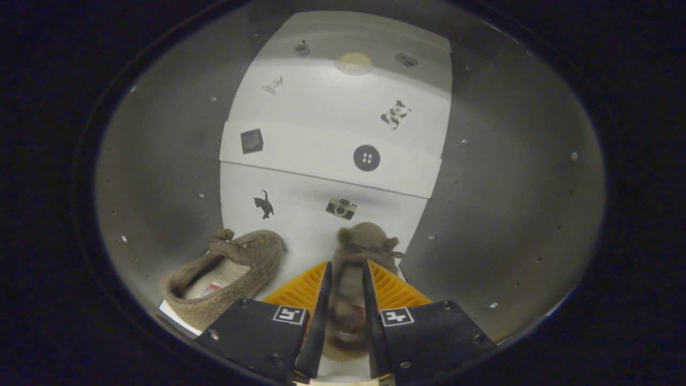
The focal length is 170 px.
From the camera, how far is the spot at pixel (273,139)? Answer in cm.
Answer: About 20.7 centimeters.
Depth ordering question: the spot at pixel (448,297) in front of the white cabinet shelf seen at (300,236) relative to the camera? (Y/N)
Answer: Y.
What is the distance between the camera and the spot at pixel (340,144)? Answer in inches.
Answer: About 8.5 inches.
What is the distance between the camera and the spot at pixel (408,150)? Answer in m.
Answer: About 0.221 meters.
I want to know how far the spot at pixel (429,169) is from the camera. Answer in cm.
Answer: About 22.9 centimeters.
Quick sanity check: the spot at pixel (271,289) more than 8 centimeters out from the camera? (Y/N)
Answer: Y.
